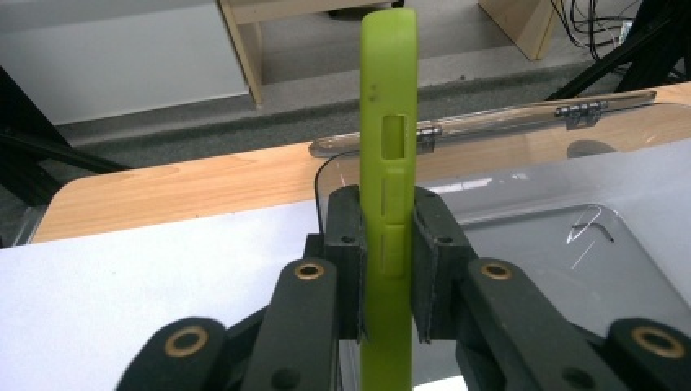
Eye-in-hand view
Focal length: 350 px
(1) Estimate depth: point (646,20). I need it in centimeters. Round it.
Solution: 114
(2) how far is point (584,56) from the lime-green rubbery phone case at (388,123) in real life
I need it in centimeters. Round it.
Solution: 188
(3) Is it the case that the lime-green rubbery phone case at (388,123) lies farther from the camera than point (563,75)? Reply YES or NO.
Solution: NO
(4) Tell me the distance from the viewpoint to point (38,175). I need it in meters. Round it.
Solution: 1.25
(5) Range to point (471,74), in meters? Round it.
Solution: 1.51
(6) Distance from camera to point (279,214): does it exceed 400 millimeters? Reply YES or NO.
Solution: NO
